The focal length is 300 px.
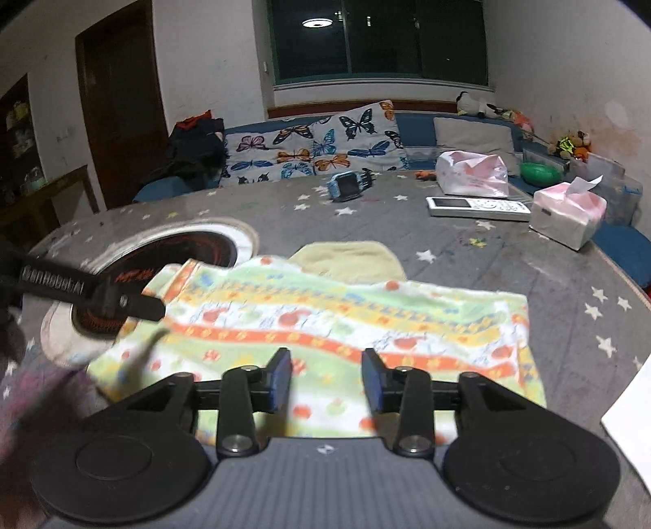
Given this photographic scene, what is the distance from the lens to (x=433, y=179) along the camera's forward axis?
52.7 cm

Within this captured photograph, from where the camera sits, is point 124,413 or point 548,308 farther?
point 548,308

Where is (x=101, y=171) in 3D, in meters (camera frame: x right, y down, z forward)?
(-2.034, -1.001, 2.046)

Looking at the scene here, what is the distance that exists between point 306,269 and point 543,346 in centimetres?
20.3

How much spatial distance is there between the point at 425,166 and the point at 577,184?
1713 mm

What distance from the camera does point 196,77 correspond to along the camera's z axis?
167.4 centimetres

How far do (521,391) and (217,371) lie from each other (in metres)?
0.179

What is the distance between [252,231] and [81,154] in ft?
9.285

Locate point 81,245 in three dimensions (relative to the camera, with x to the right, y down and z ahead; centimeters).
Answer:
(-49.2, -7.1, 45.7)

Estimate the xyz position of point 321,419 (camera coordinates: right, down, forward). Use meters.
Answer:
(-0.002, 0.069, 0.140)

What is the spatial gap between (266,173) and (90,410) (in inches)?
67.92

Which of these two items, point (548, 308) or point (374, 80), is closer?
point (548, 308)

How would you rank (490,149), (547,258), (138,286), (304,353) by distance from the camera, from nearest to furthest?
(304,353), (547,258), (138,286), (490,149)

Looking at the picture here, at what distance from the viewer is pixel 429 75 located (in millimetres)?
2223

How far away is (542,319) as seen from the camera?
20.6cm

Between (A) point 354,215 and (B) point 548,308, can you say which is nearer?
(B) point 548,308

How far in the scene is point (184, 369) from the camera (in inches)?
6.65

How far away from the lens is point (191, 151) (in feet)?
5.006

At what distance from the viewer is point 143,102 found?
1782mm

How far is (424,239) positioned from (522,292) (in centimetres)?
13.0

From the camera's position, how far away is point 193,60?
159.6 centimetres

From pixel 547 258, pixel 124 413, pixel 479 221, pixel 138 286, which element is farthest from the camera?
pixel 479 221

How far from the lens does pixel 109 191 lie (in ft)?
7.087
